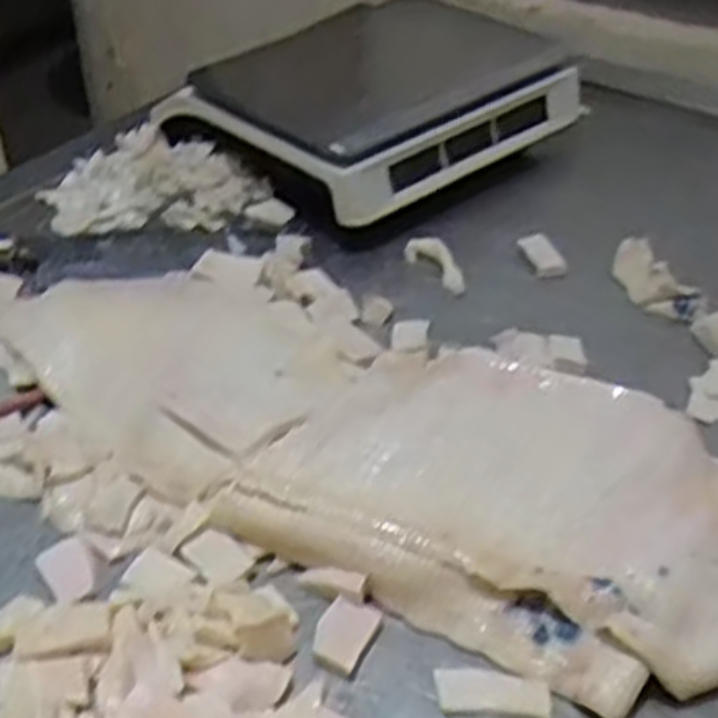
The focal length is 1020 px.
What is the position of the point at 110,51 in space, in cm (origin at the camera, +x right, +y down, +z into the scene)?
(-51.9, -64.0, 215.8)

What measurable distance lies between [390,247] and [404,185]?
5.9 cm

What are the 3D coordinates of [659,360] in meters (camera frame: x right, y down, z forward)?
(0.238, 0.002, 0.817)

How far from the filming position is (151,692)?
1.698ft

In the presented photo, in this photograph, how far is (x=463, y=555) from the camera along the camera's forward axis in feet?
1.996

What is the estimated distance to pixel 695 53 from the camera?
156.2cm

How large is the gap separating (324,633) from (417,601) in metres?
0.060

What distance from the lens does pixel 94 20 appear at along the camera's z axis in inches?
83.89

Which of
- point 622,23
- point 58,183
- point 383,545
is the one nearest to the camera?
point 383,545

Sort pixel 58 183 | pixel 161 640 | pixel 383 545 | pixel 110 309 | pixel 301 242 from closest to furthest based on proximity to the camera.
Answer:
pixel 161 640 < pixel 383 545 < pixel 110 309 < pixel 301 242 < pixel 58 183

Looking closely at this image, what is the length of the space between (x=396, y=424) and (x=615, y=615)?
0.179 meters

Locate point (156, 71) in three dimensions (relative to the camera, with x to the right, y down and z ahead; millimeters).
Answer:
(-416, -588, 2119)

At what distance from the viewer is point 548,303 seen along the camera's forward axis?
87.2cm

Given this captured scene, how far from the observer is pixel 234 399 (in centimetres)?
70.2

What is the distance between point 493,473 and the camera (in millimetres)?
636

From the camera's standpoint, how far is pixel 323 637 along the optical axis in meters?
0.582

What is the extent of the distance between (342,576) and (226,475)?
104mm

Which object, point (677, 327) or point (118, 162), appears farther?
point (118, 162)

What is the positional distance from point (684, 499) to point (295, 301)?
352mm

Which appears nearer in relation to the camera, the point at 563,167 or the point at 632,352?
the point at 632,352

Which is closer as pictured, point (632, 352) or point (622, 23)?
point (632, 352)

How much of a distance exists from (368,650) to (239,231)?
1.559ft

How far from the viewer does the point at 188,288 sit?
83.8 centimetres
